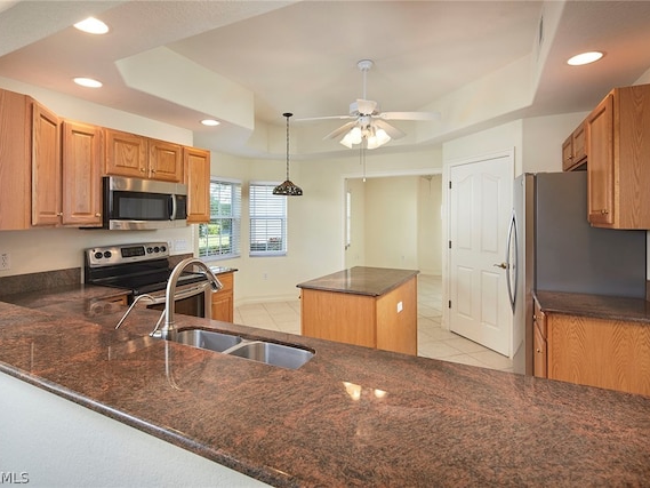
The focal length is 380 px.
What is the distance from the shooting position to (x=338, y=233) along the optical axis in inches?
234

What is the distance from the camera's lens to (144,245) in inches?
134

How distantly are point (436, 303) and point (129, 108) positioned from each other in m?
5.12

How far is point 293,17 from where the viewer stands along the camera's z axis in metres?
2.49

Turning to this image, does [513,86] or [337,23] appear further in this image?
[513,86]

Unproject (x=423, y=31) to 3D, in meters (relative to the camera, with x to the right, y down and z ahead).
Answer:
(0.70, -1.52, 2.71)

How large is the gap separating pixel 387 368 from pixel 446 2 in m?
2.30

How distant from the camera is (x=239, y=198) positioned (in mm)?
5772

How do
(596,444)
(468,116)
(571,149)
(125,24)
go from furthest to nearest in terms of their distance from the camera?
(468,116) > (571,149) > (125,24) > (596,444)

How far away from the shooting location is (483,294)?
415 cm

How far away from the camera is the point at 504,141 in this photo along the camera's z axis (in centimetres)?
376

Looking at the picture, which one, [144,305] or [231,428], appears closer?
[231,428]

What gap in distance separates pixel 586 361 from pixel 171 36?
2850mm

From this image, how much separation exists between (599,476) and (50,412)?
129cm

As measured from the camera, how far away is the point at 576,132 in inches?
113

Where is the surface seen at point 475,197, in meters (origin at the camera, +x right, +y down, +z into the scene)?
(1.66, -0.52, 4.23)

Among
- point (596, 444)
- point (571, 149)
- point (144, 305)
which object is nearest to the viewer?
point (596, 444)

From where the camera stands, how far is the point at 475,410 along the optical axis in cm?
84

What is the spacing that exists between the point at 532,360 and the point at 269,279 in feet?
13.7

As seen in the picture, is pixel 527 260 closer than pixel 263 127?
Yes

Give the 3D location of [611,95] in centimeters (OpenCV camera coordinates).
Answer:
(156, -81, 211)

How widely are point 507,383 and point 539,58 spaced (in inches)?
93.6

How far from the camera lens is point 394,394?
91cm
